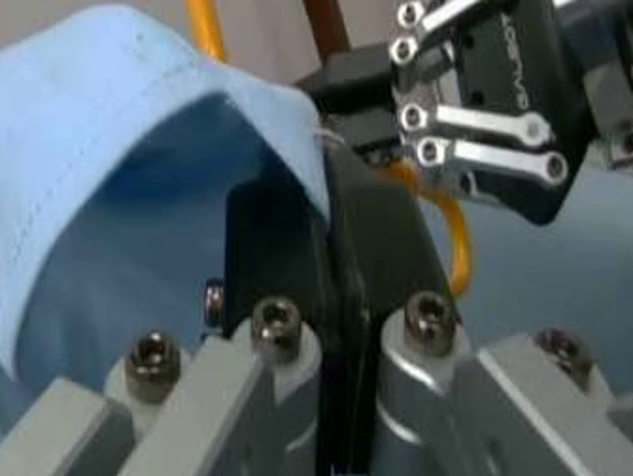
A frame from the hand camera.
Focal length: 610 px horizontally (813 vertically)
### If I'm looking through this camera, how far away is pixel <573, 155>?
about 0.25 meters

### Does pixel <291, 129> appear closer to the camera than pixel <365, 363> in this picture?
no

### Nearer to camera: pixel <632, 322>, or pixel <397, 401>?
pixel <397, 401>

### Is pixel <286, 367> set back farther from the camera than pixel <397, 212>?
no

### Using depth, how far is pixel <573, 155> from pixel <365, 363>?
about 0.18 meters

### Distance from pixel <291, 129> to pixel <632, 322>?
about 0.55 meters

